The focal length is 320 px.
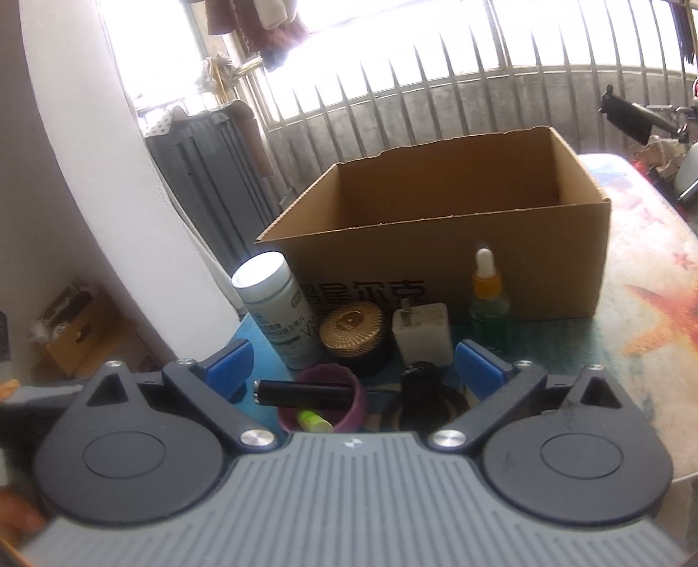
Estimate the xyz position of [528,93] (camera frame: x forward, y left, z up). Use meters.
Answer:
(1.266, -0.857, 0.860)

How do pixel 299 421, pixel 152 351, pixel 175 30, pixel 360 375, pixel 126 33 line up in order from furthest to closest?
pixel 175 30, pixel 126 33, pixel 152 351, pixel 360 375, pixel 299 421

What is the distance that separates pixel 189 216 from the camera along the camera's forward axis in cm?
106.3

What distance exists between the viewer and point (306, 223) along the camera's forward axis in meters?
0.387

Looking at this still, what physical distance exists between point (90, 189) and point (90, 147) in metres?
0.124

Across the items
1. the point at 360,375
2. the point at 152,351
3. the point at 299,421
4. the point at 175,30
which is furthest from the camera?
the point at 175,30

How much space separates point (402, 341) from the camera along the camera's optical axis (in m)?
0.249

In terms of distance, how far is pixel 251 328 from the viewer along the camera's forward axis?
0.395 m

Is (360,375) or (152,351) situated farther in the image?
(152,351)

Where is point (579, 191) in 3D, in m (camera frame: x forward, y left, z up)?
(0.244, -0.208, 0.071)

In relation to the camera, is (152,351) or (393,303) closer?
(393,303)

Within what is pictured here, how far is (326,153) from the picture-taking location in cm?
192.0

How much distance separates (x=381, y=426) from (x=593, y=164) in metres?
0.566

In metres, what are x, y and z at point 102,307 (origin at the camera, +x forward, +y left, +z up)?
(0.818, 0.811, -0.128)

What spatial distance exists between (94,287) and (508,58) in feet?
6.455

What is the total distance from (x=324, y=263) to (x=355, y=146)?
1687 mm

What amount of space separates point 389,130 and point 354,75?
1.210 feet

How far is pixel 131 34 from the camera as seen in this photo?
1.246 meters

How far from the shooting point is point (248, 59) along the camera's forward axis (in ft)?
5.924

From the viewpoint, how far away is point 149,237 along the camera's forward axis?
0.846m

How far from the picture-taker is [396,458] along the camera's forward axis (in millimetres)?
53

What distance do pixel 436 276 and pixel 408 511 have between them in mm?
233
